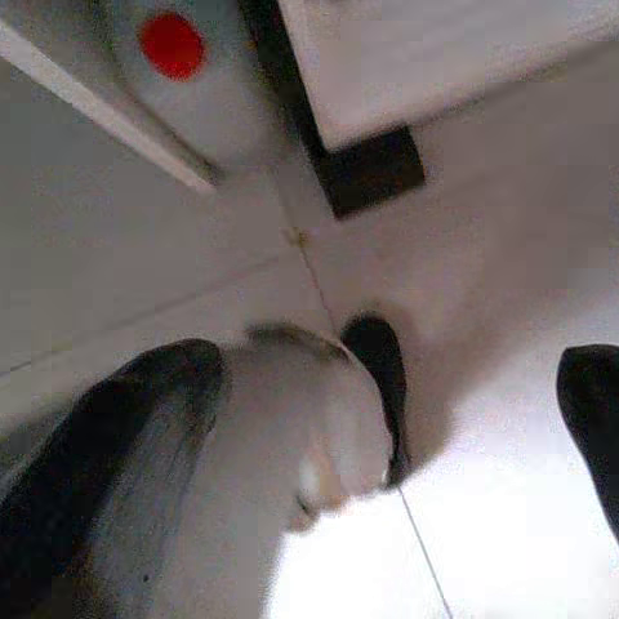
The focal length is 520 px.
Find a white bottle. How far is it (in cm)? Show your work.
Pixel: (185, 52)
Opposite edges: (140, 100), (256, 53)
Span in pixels = √((256 - 140)² + (100 - 53)²) = 125 px
Physical span ≈ 10.2 cm
Distance = focal length · physical span / span in pixels = 520 · 10.2 / 125 = 42.4 cm
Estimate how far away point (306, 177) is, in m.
0.60
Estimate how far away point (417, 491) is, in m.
0.61
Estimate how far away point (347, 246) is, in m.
0.60
